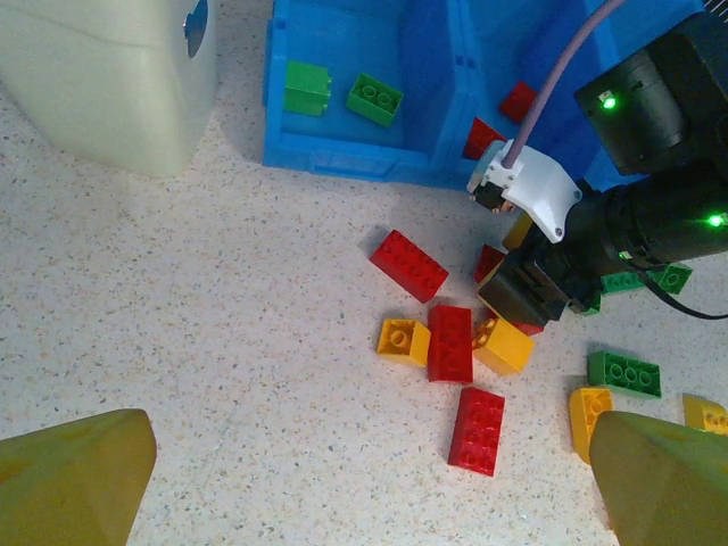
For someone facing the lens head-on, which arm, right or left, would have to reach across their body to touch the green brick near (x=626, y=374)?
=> right
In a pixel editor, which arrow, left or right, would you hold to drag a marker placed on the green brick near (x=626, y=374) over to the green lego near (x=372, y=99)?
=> left
